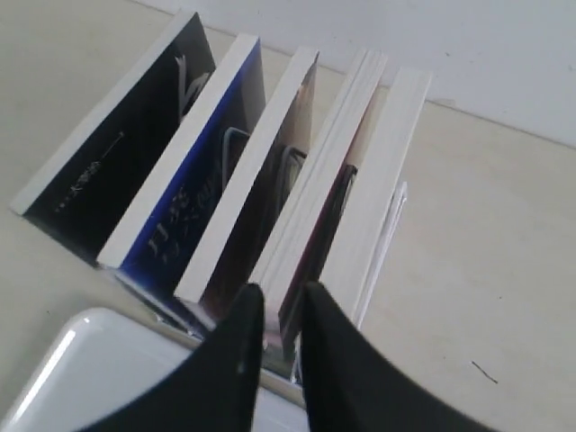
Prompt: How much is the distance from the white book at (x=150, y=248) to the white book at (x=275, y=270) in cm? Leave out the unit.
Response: 6.4

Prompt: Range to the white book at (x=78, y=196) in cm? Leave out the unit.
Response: 23.2

